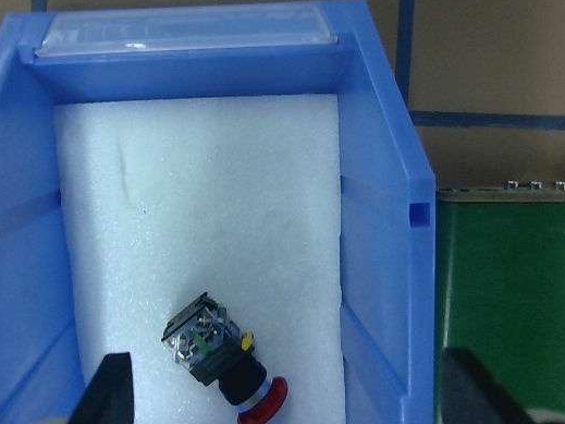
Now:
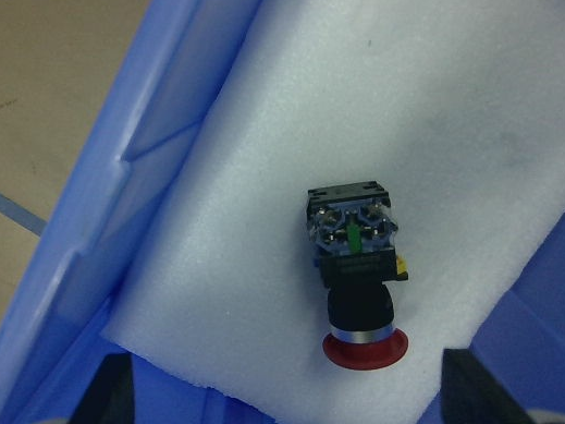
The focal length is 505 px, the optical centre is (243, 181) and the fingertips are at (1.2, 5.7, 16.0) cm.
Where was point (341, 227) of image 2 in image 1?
[191, 343]
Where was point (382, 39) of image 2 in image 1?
[151, 204]
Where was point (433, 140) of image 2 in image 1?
[225, 243]
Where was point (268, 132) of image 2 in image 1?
[118, 302]
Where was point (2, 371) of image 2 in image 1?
out of view
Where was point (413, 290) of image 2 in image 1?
[279, 343]
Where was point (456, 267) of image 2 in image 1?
[296, 312]
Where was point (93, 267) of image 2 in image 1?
out of view
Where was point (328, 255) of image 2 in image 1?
[194, 366]
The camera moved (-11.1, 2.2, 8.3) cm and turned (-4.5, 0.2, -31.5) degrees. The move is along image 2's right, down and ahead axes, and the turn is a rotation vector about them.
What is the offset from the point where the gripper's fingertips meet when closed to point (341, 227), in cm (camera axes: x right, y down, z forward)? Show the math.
In image 1: (191, 343)
Lens distortion: small
Without the rotation = (191, 343) rotated by (4.5, -0.2, 31.5) degrees = (125, 252)
Shift in x = 125 - 341 = -216 px
Pixels from centre = 125 - 243 = -118 px
Depth = (focal length · move right - pixels from centre · move ahead) / shift = (505 · (-11.1) - (-118) · 8.3) / (-216) = (-5605.5 - (-979.4)) / (-216) = -4626.1 / (-216) = 21.4 cm
Right of the camera = (x - centre x) · depth / focal length = (341 - 243) · 21.4 / 505 = 4.2 cm
Down from the camera = (y - centre y) · depth / focal length = (227 - 181) · 21.4 / 505 = 1.9 cm
From the fingertips = (right, down, depth) - fingertips = (4.2, 1.9, 21.4) - (1.2, 5.7, 16.0) = (3.0, -3.8, 5.4) cm
Is that point where the fingertips would close? no
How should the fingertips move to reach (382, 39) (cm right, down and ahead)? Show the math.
In image 1: (151, 204)
Lens distortion: small
Without the rotation = (151, 204) rotated by (4.5, -0.2, 31.5) degrees = (161, 114)
Shift in x = 161 - 382 = -221 px
Pixels from centre = 161 - 243 = -82 px
Depth = (focal length · move right - pixels from centre · move ahead) / shift = (505 · (-11.1) - (-82) · 8.3) / (-221) = (-5605.5 - (-680.6)) / (-221) = -4924.9 / (-221) = 22.3 cm
Right of the camera = (x - centre x) · depth / focal length = (382 - 243) · 22.3 / 505 = 6.1 cm
Down from the camera = (y - centre y) · depth / focal length = (39 - 181) · 22.3 / 505 = -6.3 cm
From the fingertips = (right, down, depth) - fingertips = (6.1, -6.3, 22.3) - (1.2, 5.7, 16.0) = (4.9, -12.0, 6.3) cm
Is that point where the fingertips would close? no
